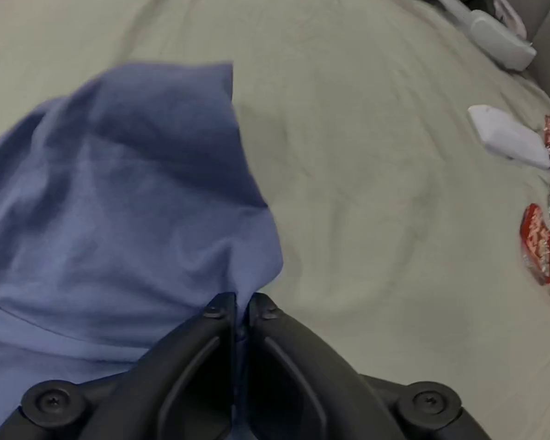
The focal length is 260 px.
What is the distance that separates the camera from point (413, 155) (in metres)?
0.163

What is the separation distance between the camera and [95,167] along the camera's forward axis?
0.113 m

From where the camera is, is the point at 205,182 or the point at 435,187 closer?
the point at 205,182

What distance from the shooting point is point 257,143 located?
0.147 metres

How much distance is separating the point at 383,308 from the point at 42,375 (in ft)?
0.585

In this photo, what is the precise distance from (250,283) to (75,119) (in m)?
0.127

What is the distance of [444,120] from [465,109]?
0.158 feet

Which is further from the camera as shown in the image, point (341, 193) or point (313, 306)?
point (341, 193)

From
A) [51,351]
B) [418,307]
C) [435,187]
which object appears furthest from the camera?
[435,187]

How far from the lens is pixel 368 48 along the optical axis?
20.6cm

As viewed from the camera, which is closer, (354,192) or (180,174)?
(180,174)

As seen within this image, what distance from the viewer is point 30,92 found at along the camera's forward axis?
137mm

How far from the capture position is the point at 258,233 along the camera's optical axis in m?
0.124

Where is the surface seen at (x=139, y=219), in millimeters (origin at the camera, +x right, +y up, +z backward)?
(-64, -1, -115)

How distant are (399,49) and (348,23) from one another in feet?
0.198

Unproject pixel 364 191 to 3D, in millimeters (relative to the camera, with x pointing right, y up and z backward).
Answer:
(52, 15, -146)

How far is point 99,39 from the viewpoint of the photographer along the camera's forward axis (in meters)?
0.168

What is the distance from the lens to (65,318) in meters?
0.094

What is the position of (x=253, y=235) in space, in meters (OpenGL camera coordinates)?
(-0.010, -0.007, -0.124)

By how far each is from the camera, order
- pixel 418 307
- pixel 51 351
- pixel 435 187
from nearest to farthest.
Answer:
1. pixel 51 351
2. pixel 418 307
3. pixel 435 187

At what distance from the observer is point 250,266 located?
0.117 meters

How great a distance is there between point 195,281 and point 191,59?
0.161m

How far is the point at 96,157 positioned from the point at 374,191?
156 millimetres
